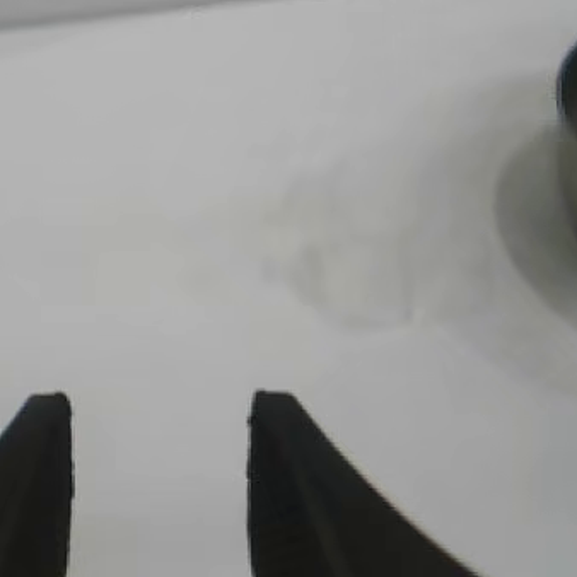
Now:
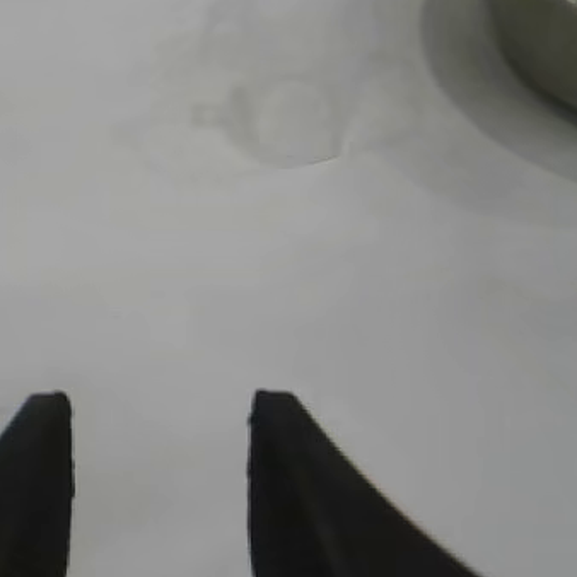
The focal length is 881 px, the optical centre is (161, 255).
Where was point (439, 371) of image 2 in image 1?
[504, 565]
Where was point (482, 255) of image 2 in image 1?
[551, 444]
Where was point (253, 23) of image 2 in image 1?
[330, 185]
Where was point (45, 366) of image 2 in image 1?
[105, 518]
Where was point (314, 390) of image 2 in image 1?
hidden
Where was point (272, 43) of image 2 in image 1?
[347, 207]
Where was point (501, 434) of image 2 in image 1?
out of view
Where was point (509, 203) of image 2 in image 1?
out of view
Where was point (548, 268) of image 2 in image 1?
out of view
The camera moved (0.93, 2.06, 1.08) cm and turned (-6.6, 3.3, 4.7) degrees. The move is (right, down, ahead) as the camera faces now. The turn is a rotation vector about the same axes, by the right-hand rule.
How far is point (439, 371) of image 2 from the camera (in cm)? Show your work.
Same point in image 1: (504, 565)
Lens distortion: small
With the camera's turn undone = (504, 565) rotated by (6.6, -3.3, -4.7) degrees = (456, 425)
Parallax in y = 425 − 371 = 54 px
Pixels from centre = 425 − 255 = 170 px
Depth = (focal length × move down − pixels from centre × move ahead) / parallax = (881 × 2.06 − 170 × 1.08) / 54 = (1814.86 − 183.6) / 54 = 1631.26 / 54 = 30.2 cm
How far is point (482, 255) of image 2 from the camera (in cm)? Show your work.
Same point in image 1: (551, 444)
Lens distortion: small
With the camera's turn undone = (551, 444) rotated by (6.6, -3.3, -4.7) degrees = (496, 308)
Parallax in y = 308 − 255 = 53 px
Pixels from centre = 308 − 255 = 53 px
Depth = (focal length × move down − pixels from centre × move ahead) / parallax = (881 × 2.06 − 53 × 1.08) / 53 = (1814.86 − 57.24) / 53 = 1757.62 / 53 = 33.2 cm
